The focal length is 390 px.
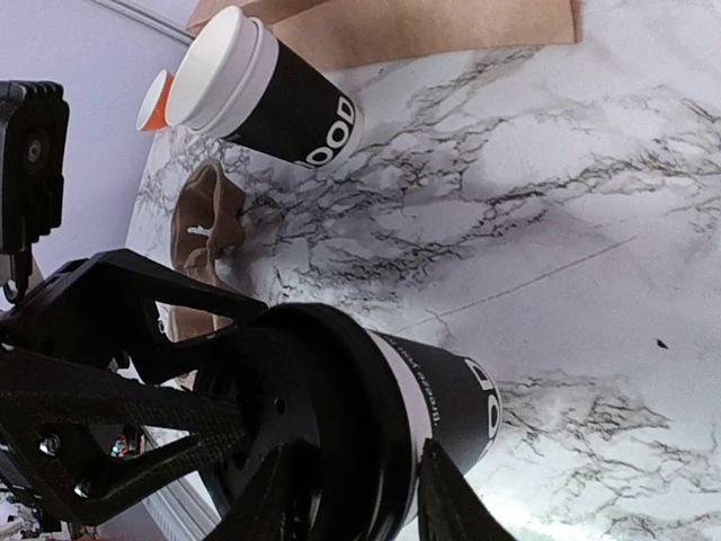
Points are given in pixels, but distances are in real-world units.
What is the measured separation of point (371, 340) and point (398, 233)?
0.484ft

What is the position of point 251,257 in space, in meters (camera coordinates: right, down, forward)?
(-0.090, -0.009, 0.346)

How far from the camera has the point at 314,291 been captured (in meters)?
0.282

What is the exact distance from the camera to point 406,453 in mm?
87

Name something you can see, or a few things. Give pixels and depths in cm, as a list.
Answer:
- coffee (451, 395): 12.1 cm

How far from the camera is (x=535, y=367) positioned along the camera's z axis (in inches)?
6.67

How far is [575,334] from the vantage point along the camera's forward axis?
16.0 cm

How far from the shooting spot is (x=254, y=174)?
1.232ft

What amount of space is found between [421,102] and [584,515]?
26.5 centimetres

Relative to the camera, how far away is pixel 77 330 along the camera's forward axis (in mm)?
125

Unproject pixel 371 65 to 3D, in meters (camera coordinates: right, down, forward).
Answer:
(0.016, -0.166, 0.291)

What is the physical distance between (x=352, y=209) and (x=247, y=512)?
8.99 inches

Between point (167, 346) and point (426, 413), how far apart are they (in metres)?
0.125

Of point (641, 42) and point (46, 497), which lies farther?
point (641, 42)

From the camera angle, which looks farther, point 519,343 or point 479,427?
point 519,343

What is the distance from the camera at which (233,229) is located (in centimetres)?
34.8

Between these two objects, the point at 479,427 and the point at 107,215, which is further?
the point at 107,215

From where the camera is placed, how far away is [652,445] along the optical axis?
122mm
